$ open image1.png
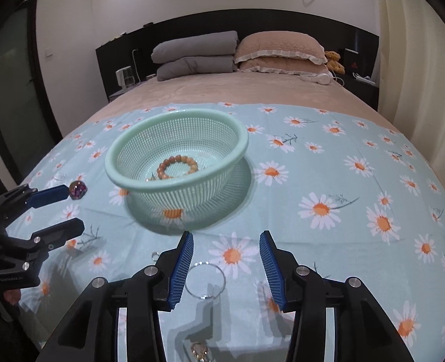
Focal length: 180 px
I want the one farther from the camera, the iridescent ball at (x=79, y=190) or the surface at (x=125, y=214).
The iridescent ball at (x=79, y=190)

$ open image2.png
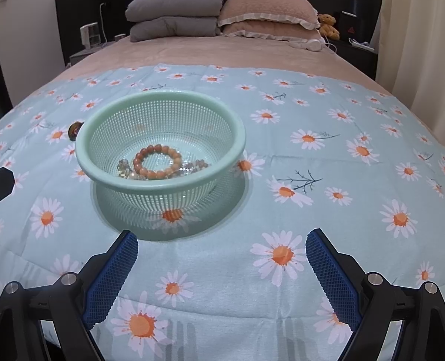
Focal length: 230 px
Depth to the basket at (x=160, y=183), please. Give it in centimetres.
~19.7 cm

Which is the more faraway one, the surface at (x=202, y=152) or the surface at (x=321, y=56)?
The surface at (x=321, y=56)

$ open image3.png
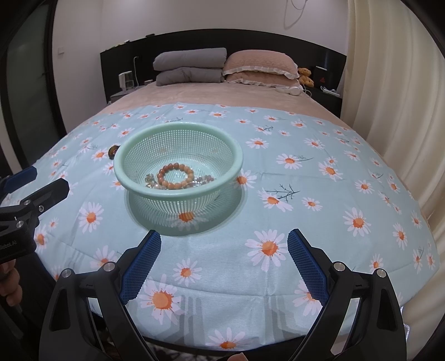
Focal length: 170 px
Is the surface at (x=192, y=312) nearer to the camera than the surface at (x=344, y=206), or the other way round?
The surface at (x=192, y=312)

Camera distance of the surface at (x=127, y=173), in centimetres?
~25.2 cm

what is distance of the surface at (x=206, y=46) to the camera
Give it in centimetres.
~134.8 cm

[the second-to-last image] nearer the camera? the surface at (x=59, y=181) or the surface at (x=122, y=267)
The surface at (x=122, y=267)

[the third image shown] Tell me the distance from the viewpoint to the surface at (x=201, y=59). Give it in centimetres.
~114.7 cm

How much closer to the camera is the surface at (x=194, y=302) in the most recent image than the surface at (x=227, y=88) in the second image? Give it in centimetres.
36.6 cm

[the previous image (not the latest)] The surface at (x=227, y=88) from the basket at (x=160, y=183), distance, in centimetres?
~41.5 cm

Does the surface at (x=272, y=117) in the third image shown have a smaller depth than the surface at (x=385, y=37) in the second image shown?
Yep

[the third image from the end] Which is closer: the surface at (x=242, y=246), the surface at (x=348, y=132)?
The surface at (x=242, y=246)

